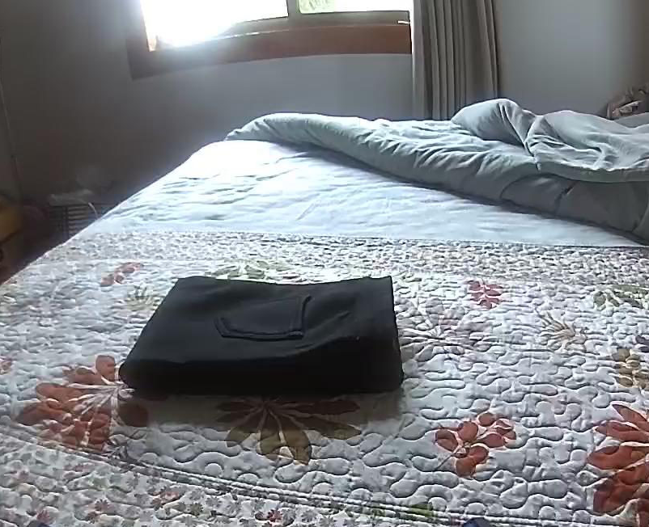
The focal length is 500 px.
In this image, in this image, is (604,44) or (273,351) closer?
(273,351)

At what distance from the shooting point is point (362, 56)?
2137 mm

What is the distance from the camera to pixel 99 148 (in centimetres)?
245.3

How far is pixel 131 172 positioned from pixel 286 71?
971mm

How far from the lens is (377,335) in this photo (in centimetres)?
50.2

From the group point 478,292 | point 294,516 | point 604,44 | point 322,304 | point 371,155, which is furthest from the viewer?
point 604,44

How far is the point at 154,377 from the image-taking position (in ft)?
1.63

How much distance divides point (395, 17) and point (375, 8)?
116 millimetres

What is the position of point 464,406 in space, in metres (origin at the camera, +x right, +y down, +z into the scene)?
(0.145, 0.139, 0.477)

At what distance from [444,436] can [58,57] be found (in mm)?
2697

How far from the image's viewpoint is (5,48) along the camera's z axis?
220.3cm

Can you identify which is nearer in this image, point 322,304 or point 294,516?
point 294,516

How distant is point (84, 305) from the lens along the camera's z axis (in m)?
0.72

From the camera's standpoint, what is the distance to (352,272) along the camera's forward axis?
2.638 feet

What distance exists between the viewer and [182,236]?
1.00 metres

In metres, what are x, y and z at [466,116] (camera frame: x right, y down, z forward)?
(0.478, -0.508, 1.577)

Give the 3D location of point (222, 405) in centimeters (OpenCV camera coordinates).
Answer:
(-10.3, 14.4, 48.4)

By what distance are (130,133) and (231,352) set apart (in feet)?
7.37

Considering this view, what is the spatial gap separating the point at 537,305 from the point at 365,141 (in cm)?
90.4

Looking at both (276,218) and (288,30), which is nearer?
(276,218)

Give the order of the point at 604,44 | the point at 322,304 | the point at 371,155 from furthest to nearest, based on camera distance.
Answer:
the point at 604,44
the point at 371,155
the point at 322,304

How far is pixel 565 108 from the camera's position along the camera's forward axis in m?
2.01

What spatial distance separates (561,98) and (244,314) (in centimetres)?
202.4
